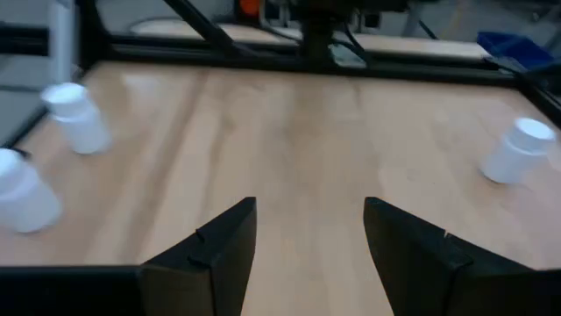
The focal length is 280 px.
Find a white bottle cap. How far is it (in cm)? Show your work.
Position in the image: (12, 163)
Endpoints: (12, 150), (12, 189)
Size in pixels = 189 - 150 = 39 px
Physical size ≈ 3.1 cm
Distance from the camera = focal length · physical size / size in pixels = 280 · 3.1 / 39 = 22.3 cm
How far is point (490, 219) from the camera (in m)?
0.297
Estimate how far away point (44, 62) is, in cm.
45.3
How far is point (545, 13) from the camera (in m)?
2.780
